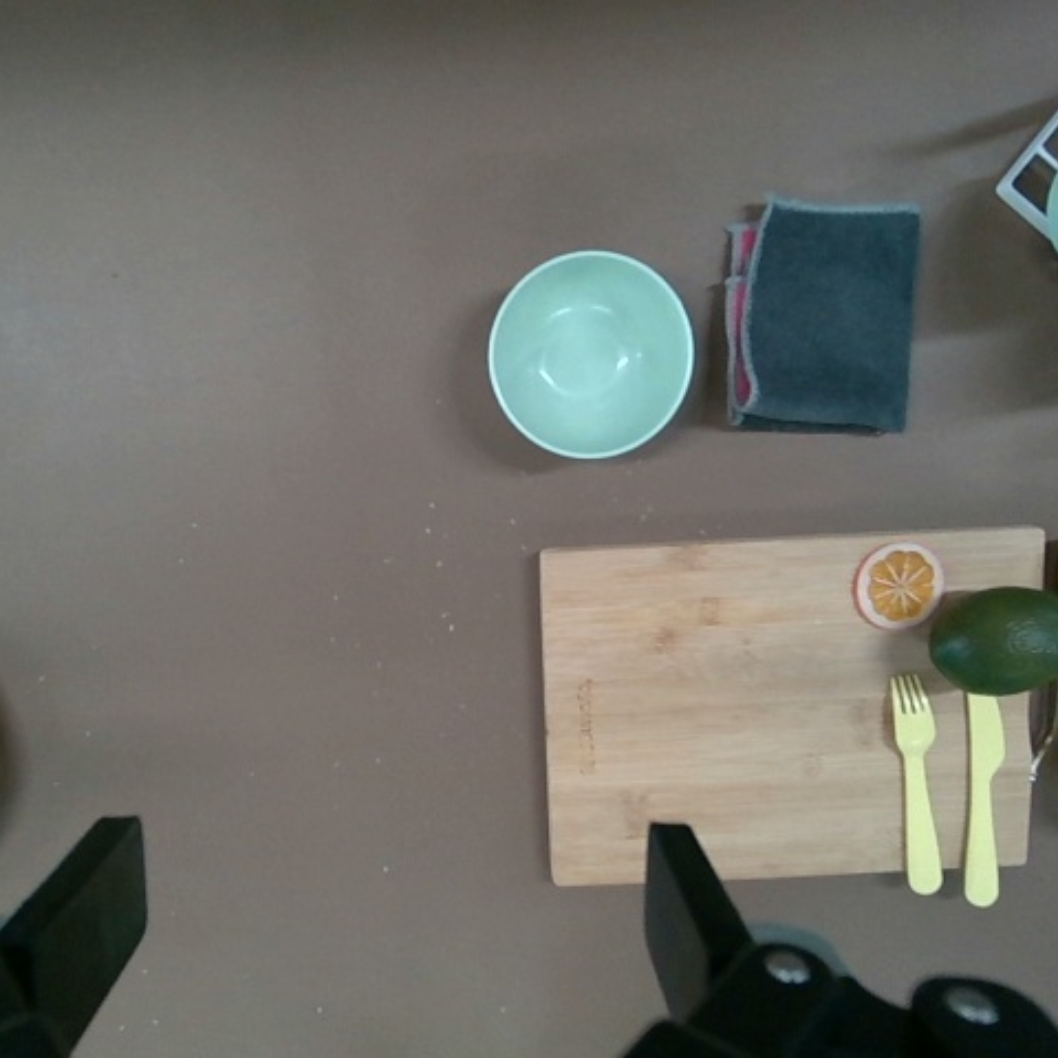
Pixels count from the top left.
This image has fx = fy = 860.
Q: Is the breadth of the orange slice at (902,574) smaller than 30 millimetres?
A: no
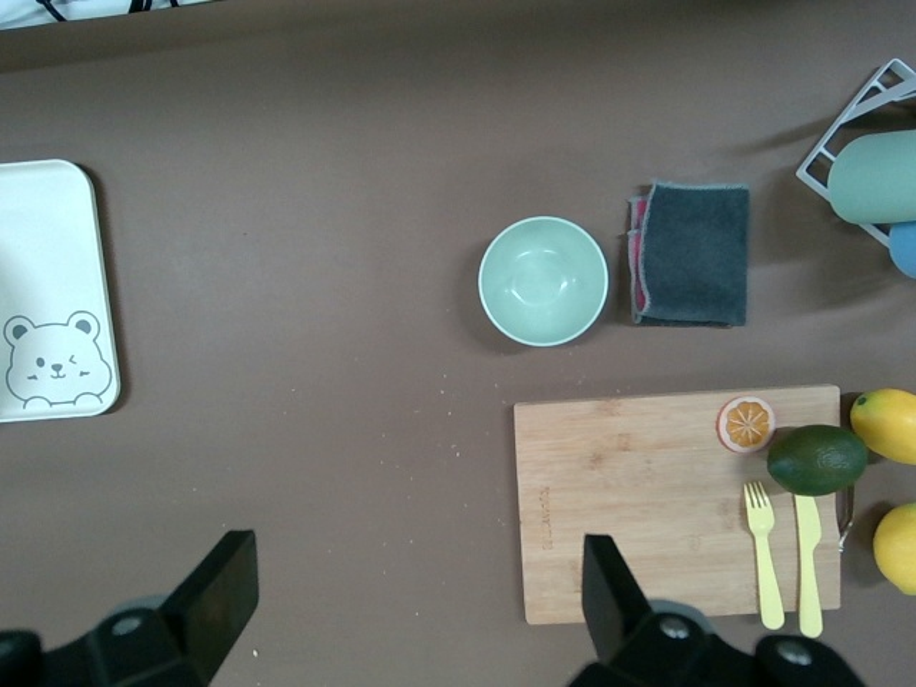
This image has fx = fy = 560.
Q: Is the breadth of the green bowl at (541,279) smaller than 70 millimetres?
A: no
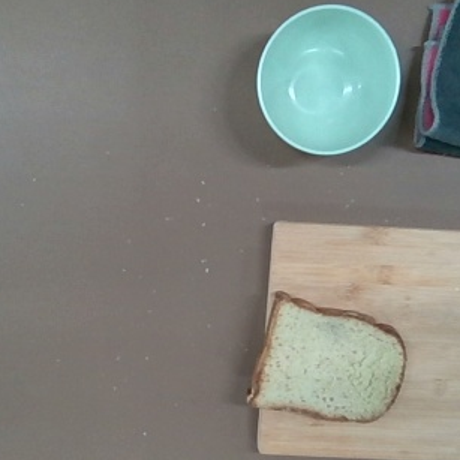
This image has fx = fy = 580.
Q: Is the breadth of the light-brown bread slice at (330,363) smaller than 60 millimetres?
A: no
